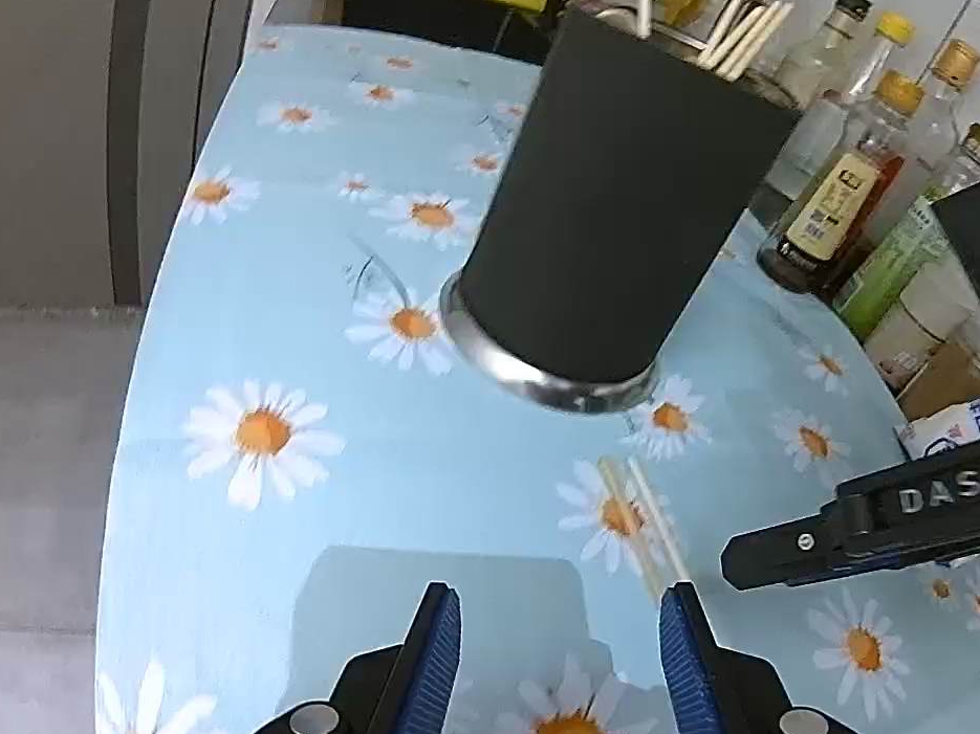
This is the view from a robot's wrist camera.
**Question:** Teleop here, how wide is the tall black utensil holder so I can set the jaws?
**Answer:** About 9.7 centimetres.

**Question:** depth from camera for the tall black utensil holder
**Answer:** About 22.1 centimetres.

